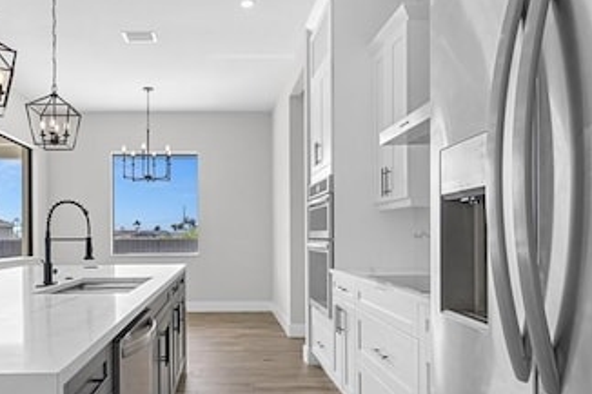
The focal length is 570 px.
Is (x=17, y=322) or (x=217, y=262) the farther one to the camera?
(x=217, y=262)

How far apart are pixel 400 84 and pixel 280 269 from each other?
166 inches

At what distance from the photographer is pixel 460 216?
136 cm

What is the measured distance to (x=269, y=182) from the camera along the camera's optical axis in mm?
8521

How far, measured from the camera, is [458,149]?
4.12 feet

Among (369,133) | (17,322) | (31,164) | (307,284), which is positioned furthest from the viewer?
(31,164)

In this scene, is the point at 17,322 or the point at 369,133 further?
the point at 369,133

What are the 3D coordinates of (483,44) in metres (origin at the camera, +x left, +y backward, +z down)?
(-0.34, -1.14, -0.28)

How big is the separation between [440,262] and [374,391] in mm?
1792

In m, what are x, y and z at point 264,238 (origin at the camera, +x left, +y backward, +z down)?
(0.50, -8.45, 0.63)

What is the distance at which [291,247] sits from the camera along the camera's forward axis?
649 centimetres

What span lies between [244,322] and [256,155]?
2.61 meters

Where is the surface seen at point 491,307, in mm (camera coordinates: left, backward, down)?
(-348, -1081, 205)

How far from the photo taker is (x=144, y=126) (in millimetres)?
8325

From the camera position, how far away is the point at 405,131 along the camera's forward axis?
2.81 meters

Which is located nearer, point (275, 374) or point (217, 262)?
point (275, 374)

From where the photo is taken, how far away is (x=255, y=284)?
8.33m

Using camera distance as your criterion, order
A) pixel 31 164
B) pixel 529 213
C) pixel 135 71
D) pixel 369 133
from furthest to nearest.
1. pixel 31 164
2. pixel 135 71
3. pixel 369 133
4. pixel 529 213

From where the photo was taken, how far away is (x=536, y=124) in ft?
2.98

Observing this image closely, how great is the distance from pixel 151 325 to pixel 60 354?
110 centimetres

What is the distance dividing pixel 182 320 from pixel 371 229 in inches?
59.5

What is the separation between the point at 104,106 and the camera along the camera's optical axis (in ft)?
25.8

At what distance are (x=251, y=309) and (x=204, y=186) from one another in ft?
6.41
